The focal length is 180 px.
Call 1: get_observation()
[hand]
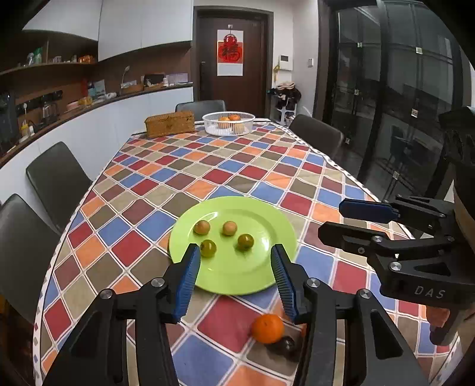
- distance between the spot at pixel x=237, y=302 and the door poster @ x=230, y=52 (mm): 2507
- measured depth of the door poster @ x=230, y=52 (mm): 1725
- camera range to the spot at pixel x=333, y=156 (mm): 637
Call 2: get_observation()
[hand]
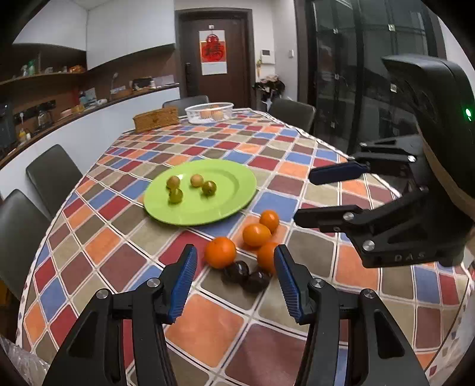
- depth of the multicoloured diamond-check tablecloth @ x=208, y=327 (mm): 161
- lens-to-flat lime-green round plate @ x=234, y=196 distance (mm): 326
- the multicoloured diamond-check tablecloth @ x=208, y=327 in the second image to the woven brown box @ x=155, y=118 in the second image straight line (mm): 990
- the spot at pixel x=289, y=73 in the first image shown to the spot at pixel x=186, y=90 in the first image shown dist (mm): 1339
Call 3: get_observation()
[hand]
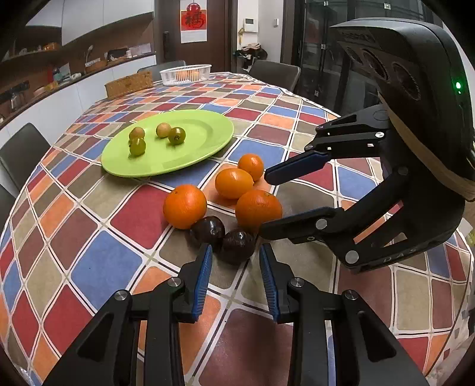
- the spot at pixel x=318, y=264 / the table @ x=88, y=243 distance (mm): 227
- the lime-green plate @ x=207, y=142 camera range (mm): 253
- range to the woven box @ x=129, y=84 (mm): 655
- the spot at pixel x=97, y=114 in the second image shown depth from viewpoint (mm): 1288
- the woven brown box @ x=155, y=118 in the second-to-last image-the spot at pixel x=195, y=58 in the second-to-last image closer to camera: woven brown box @ x=155, y=118 in the second-to-last image
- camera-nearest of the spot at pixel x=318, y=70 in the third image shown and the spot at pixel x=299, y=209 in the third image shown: spot at pixel x=299, y=209 in the third image shown
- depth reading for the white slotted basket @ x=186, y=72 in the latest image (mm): 630
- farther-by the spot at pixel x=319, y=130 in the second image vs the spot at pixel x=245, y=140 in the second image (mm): 1173
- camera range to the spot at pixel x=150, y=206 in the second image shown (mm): 303
